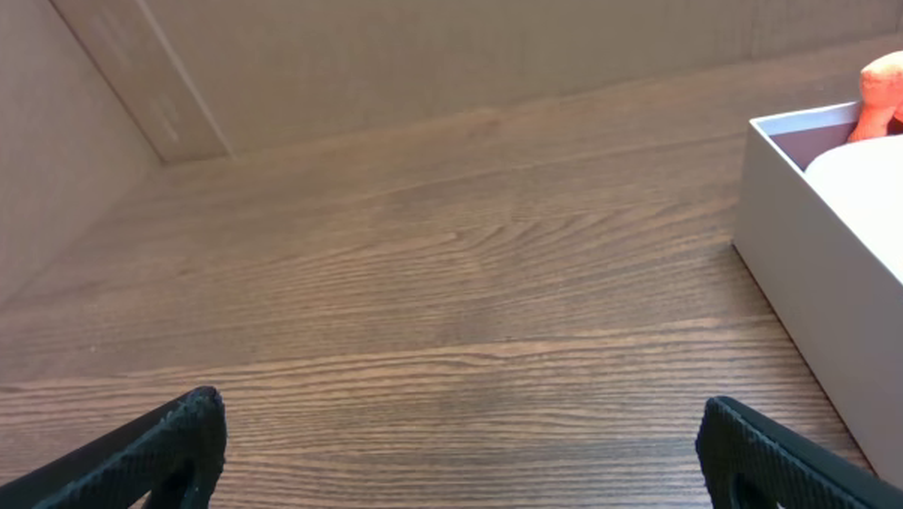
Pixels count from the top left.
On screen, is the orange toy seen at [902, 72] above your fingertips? Yes.
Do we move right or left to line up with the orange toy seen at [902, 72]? Confirmed: right.
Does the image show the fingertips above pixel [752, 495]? Yes.
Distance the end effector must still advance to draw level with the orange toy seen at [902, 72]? 7.0 in along the approach axis.
